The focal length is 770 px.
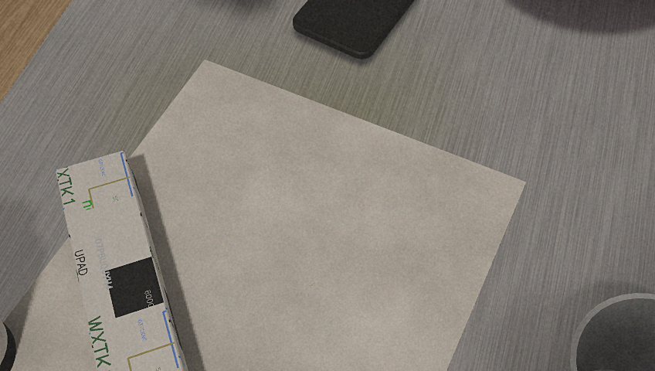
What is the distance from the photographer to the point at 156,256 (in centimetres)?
49.7

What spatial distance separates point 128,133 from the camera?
562 millimetres

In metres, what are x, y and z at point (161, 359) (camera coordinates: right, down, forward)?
(-0.092, 0.096, 0.427)

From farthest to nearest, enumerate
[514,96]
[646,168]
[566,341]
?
[514,96]
[646,168]
[566,341]

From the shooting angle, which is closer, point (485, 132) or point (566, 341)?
point (566, 341)

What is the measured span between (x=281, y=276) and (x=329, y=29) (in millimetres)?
213

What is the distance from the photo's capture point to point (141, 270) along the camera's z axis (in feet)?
1.499

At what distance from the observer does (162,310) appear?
443 millimetres

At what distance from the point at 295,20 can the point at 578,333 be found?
335 mm

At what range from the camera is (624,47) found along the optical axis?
0.603 metres

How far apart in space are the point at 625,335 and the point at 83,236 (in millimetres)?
321

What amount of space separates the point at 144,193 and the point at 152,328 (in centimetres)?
12.3

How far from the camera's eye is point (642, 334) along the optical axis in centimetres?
42.8

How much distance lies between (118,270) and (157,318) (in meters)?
0.041

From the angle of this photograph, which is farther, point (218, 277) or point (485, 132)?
point (485, 132)

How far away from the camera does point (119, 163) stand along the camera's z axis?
0.499 metres

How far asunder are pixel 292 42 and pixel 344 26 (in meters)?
0.043

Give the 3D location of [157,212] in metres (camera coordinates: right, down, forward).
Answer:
(-0.115, 0.019, 0.522)

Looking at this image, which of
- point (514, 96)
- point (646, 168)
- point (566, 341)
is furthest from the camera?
point (514, 96)

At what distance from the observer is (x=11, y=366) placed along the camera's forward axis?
46.4 centimetres

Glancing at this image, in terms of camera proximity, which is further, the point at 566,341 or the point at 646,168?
the point at 646,168

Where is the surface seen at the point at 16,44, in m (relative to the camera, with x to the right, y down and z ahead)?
(-0.585, -0.265, 1.454)

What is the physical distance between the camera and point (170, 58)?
601 millimetres
